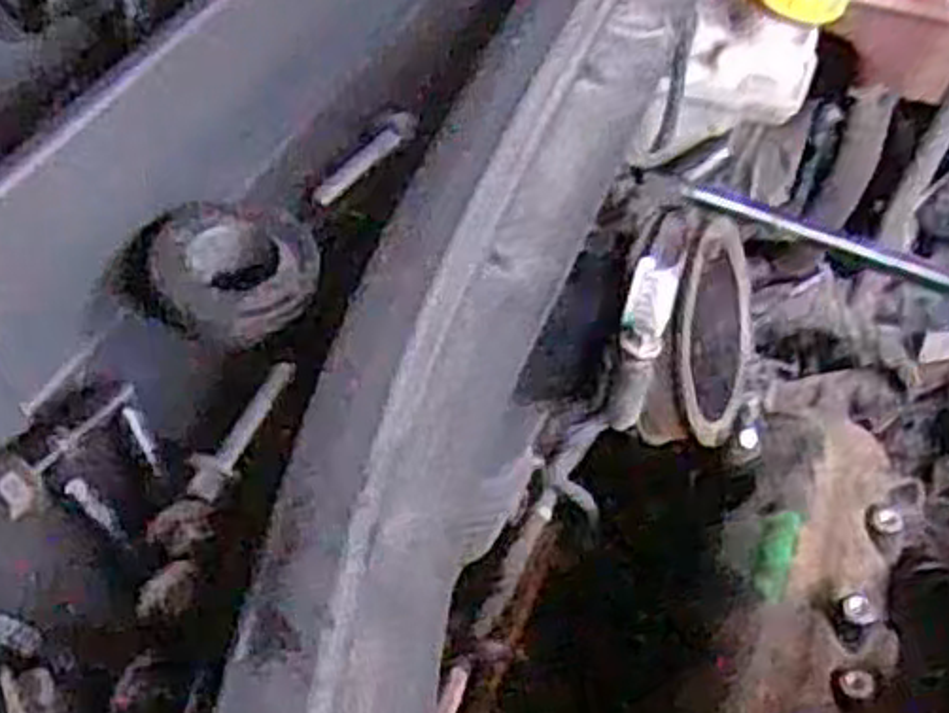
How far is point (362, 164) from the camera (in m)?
0.28
